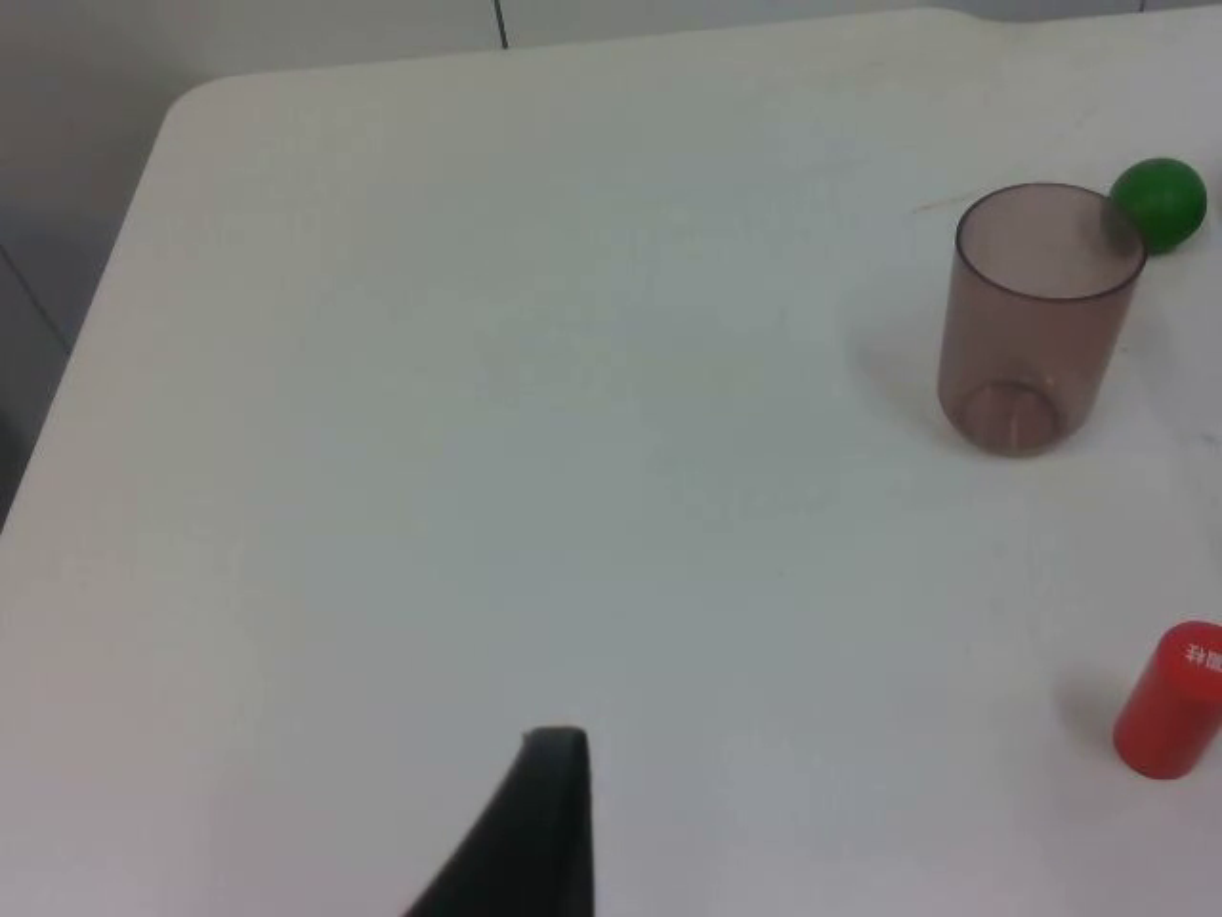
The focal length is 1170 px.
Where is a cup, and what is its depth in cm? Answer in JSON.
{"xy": [1035, 316], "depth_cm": 43.5}
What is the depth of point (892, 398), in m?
0.54
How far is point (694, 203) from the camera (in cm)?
64.4
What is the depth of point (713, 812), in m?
0.41
